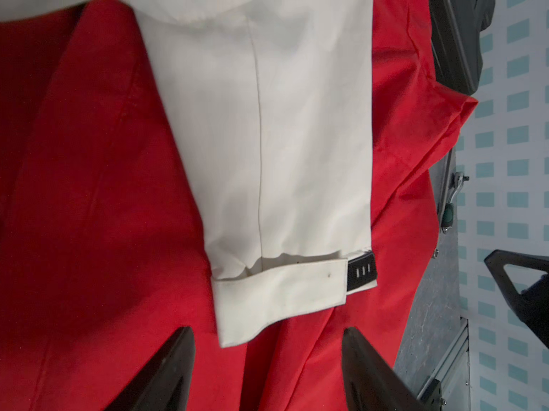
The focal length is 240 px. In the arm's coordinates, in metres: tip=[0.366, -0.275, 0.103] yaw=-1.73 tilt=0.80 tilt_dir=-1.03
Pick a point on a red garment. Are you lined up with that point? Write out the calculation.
Red garment: at (67, 186)
Where the gripper would land, going straight down: (223, 311)
Gap right in the picture ≈ -0.063 m
Gap up in the picture ≈ 0.058 m
Picture right, in the arm's axes = (cos(yaw), sin(yaw)) = (cos(-1.73), sin(-1.73)) = (-0.159, -0.987)
Picture up, in the arm's axes = (-sin(yaw), cos(yaw)) = (0.987, -0.159)
Move = gap right · picture right + gap up · picture up = -0.063 · (-0.159, -0.987) + 0.058 · (0.987, -0.159) = (0.067, 0.053) m
Goal = tip + move = (0.366, -0.275) + (0.067, 0.053) = (0.433, -0.222) m
Distance to move = √(0.067² + 0.053²) = 0.085 m
Lined up (within 0.02 m)? 0.085 ≥ 0.02, so no
